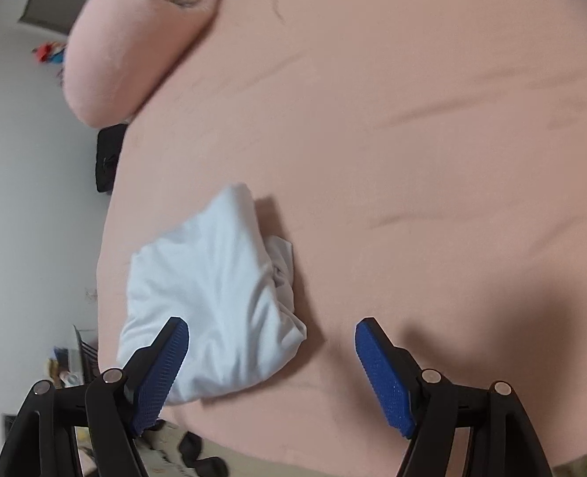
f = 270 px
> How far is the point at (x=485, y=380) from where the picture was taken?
0.121 m
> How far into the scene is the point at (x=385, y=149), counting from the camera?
0.206 m
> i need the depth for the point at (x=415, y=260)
0.175 m
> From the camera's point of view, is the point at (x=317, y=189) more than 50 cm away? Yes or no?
No
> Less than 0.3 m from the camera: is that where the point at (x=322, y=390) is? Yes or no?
Yes
